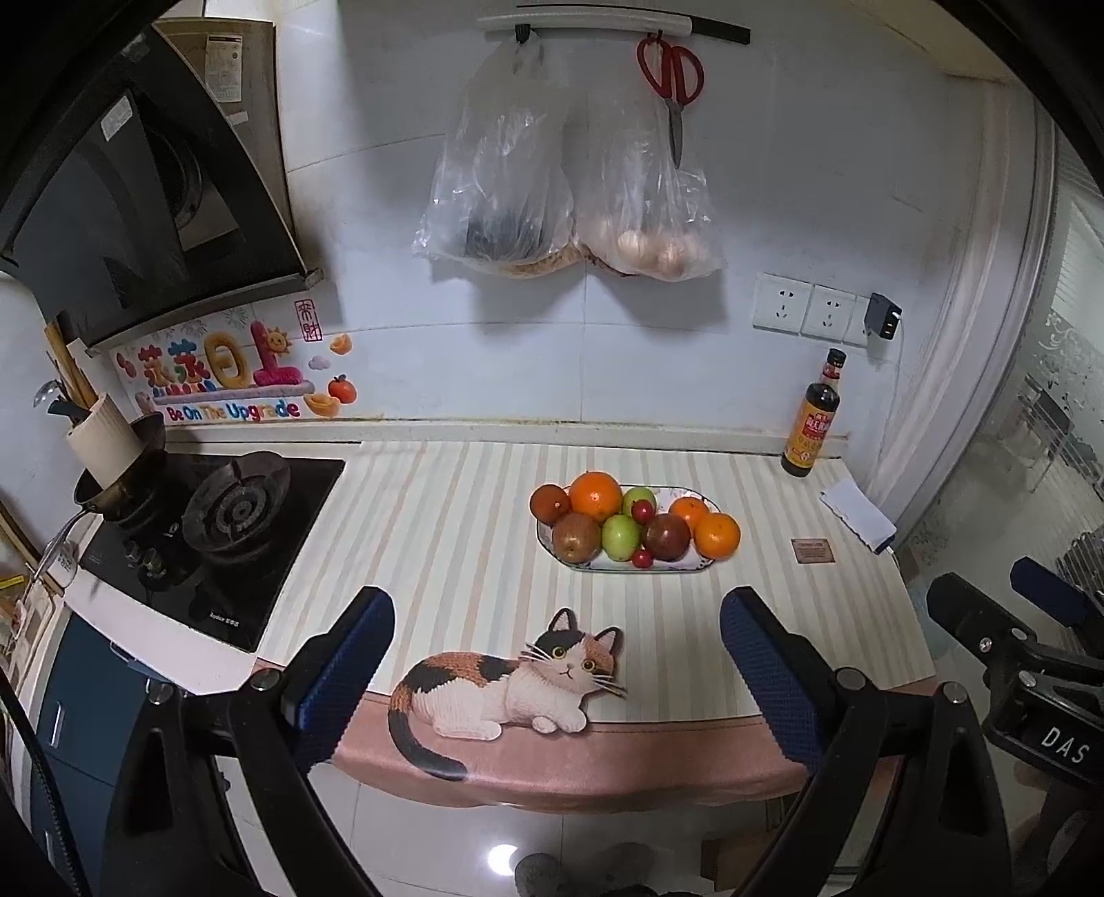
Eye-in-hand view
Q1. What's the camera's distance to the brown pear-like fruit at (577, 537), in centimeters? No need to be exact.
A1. 53 cm.

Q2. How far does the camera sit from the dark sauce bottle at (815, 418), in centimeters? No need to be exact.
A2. 61 cm.

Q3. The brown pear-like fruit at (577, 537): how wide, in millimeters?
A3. 64 mm.

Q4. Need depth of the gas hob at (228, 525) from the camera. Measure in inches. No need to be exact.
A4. 23 in.

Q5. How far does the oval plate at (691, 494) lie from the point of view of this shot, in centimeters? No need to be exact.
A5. 63 cm.

